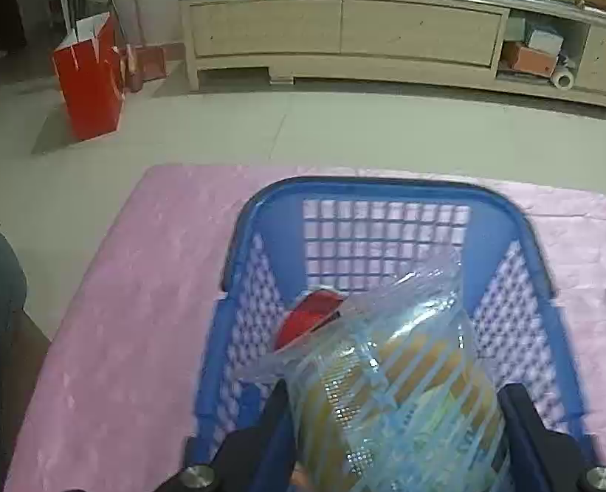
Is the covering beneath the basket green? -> No, the covering beneath the basket is pink.
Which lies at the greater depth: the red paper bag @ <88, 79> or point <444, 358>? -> red paper bag @ <88, 79>
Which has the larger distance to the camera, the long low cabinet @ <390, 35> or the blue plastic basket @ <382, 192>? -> long low cabinet
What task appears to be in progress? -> The gripper appears to be placing a clear-wrapped package into a container or lifting it out.
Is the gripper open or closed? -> Partly open, around a package
